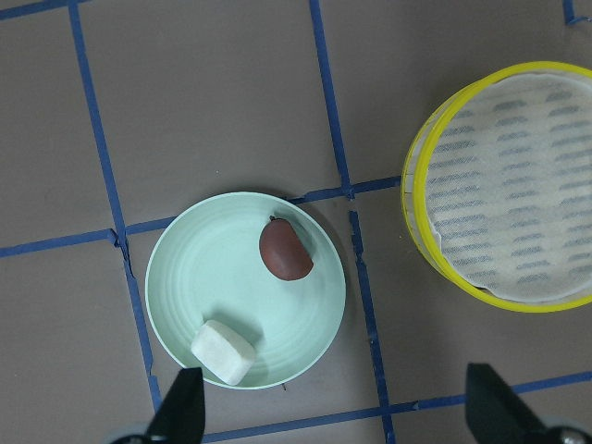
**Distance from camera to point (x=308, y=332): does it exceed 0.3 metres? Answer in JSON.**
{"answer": true}

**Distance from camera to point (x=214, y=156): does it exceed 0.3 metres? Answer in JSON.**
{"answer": true}

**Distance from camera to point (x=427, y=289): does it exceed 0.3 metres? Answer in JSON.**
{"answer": true}

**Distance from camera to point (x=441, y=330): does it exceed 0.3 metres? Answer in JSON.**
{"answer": true}

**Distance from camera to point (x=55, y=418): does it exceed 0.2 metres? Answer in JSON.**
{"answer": true}

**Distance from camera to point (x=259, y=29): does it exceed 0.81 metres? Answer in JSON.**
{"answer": false}

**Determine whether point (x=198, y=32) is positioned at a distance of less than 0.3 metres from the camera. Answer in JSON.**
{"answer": false}

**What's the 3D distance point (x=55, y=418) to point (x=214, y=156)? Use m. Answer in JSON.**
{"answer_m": 0.340}

